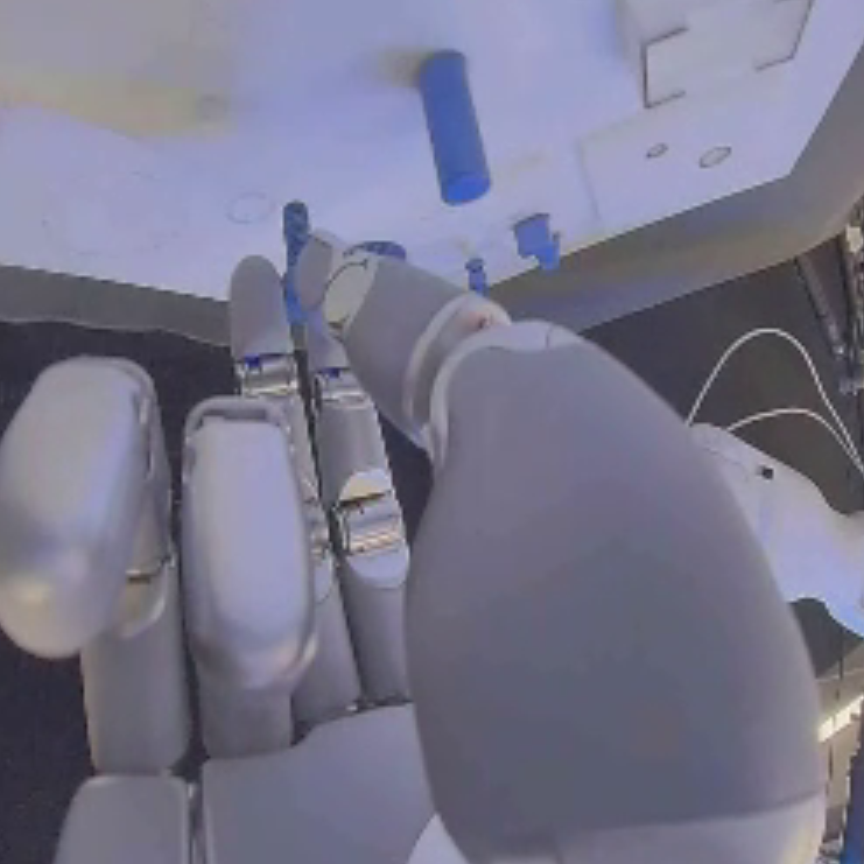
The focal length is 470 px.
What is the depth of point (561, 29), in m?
0.142
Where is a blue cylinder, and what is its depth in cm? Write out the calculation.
Pixel: (452, 127)
Edge pixels: (436, 52), (469, 199)
Span in pixels = √((469 − 436)² + (199 − 52)²) = 151 px
Actual span ≈ 4.3 cm
Distance = focal length × actual span ÷ span in pixels = 470 × 4.3 ÷ 151 = 13.4 cm
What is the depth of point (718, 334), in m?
0.674
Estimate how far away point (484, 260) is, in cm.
33.2
